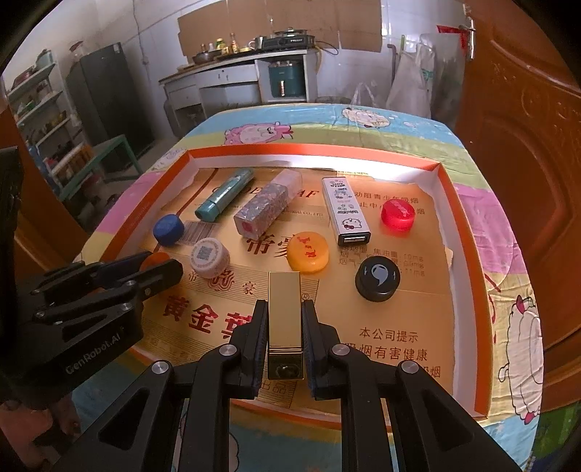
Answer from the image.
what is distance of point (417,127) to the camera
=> 31.6 centimeters.
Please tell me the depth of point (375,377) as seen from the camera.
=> 6.0 centimeters.
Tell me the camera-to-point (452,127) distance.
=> 87.7 centimeters.
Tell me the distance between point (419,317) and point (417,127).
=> 36.3 centimeters.
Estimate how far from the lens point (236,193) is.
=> 21.2 centimeters.
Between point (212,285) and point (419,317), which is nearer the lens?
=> Point (419,317).
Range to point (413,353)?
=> 11.3 centimeters.
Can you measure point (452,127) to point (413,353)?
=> 138.5 centimeters.
